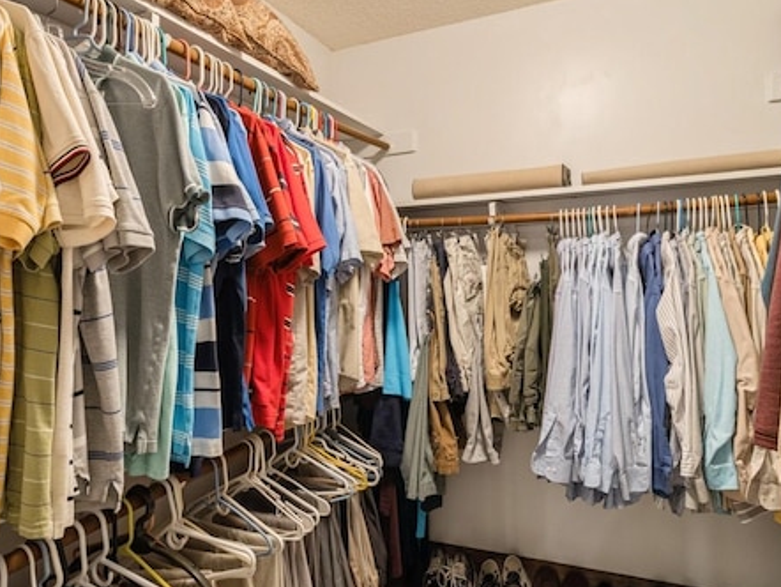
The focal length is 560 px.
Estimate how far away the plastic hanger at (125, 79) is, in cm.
100.9
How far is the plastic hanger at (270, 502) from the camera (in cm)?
152.9
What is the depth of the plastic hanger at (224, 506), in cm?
143.9
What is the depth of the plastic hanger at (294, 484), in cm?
163.8
